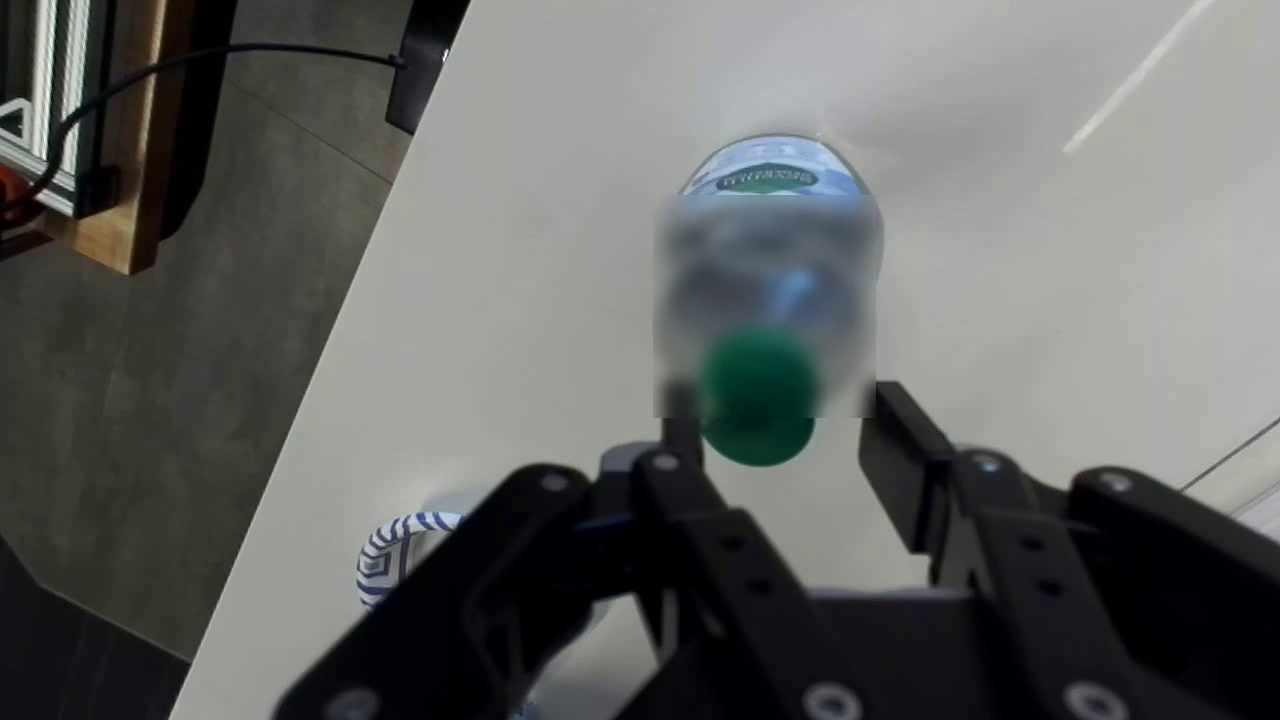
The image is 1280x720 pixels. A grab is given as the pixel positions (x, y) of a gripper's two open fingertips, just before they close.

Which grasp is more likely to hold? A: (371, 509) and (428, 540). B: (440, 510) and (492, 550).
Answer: A

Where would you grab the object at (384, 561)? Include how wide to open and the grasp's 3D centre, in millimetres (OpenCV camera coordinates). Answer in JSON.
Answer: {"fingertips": [[373, 505], [428, 542]], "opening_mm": 47, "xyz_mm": [-176, 116, 524]}

